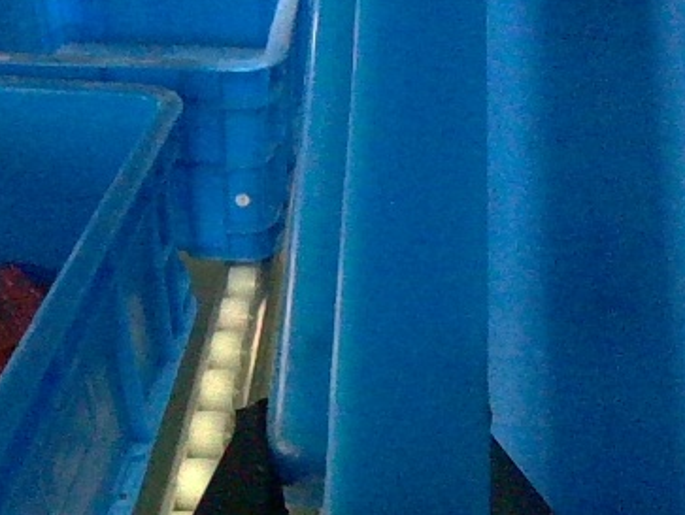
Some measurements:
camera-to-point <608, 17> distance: 29.8 centimetres
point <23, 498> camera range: 26.9 centimetres
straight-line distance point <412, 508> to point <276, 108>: 46.1 centimetres
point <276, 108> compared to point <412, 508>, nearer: point <412, 508>
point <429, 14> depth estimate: 9.3 centimetres
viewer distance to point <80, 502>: 34.7 centimetres
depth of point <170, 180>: 45.1 centimetres
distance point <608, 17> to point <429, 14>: 23.4 centimetres
